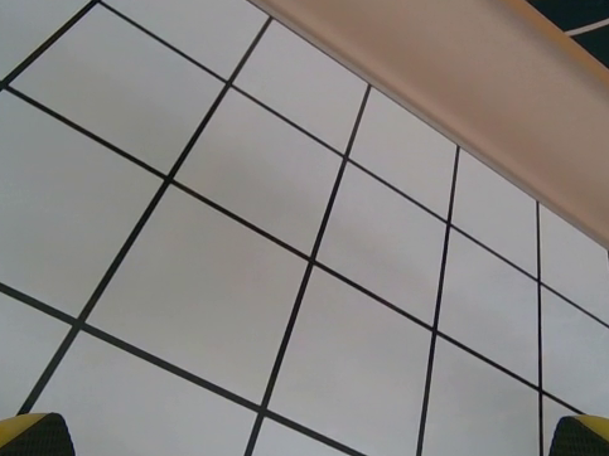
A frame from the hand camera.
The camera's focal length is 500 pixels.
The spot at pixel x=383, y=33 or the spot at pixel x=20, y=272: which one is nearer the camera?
the spot at pixel x=20, y=272
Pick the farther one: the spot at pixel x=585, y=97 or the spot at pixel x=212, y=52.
the spot at pixel x=585, y=97
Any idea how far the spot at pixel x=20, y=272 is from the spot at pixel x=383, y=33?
about 0.348 metres
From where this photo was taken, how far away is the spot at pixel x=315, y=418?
about 0.263 metres
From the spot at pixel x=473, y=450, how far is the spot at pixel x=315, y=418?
about 0.113 metres
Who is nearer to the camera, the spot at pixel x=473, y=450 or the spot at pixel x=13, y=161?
the spot at pixel x=13, y=161
